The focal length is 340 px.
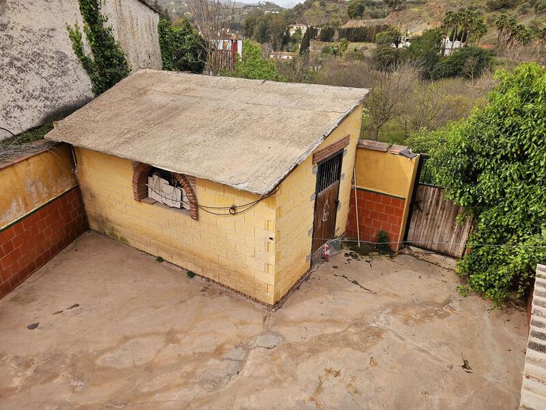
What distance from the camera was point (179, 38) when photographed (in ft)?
45.1

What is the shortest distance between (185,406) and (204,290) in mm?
2585

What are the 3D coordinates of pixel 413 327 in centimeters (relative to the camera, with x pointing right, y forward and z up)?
(271, 660, -237)

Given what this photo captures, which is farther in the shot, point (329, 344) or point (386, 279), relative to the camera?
point (386, 279)

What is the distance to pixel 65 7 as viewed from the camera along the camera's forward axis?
29.7 ft

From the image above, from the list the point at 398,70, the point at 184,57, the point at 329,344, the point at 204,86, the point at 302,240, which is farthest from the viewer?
the point at 398,70

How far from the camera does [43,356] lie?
5.84 meters

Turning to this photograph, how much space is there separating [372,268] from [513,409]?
3786mm

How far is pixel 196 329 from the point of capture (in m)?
6.42

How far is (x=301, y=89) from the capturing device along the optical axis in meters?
8.41

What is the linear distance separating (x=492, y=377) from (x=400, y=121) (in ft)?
49.4

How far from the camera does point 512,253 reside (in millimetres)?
6637

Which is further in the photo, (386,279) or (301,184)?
(386,279)

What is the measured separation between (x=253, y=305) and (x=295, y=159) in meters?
3.20

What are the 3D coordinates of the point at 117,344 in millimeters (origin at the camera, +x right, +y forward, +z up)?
(-2766, 6086, -2487)

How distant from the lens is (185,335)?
629 cm

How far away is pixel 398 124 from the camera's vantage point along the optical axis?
19875 mm

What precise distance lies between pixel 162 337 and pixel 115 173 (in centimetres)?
397

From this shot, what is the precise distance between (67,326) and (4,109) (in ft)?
17.2

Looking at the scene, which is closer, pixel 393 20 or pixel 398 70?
pixel 398 70

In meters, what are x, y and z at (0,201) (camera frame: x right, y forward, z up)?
(-5.44, 6.82, 0.07)

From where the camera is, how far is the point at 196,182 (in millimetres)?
6711

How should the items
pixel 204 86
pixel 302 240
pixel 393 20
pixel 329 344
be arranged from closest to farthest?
1. pixel 329 344
2. pixel 302 240
3. pixel 204 86
4. pixel 393 20
